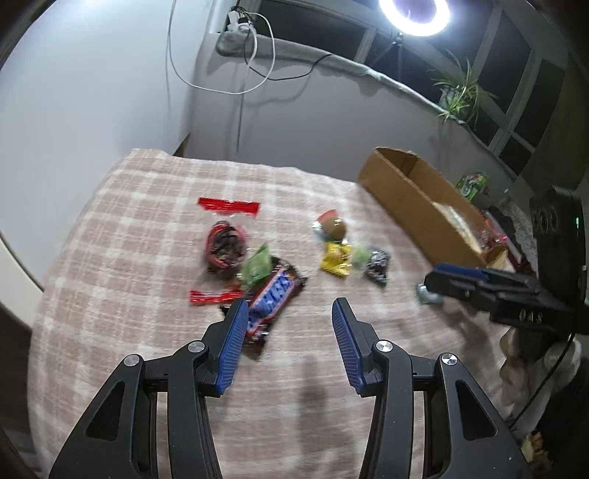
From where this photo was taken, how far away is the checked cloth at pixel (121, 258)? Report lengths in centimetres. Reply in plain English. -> About 15 centimetres.
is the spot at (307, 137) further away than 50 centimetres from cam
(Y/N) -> Y
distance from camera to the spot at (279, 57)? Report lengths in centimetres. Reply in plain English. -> Roughly 45 centimetres from the viewpoint.
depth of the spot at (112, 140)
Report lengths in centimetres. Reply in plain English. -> 20 centimetres.
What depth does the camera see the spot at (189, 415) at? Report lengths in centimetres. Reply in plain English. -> About 4 centimetres.
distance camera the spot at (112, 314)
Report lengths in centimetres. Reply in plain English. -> That's 12 centimetres.
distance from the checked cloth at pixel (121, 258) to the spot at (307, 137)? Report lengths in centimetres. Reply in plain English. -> Around 63 centimetres.
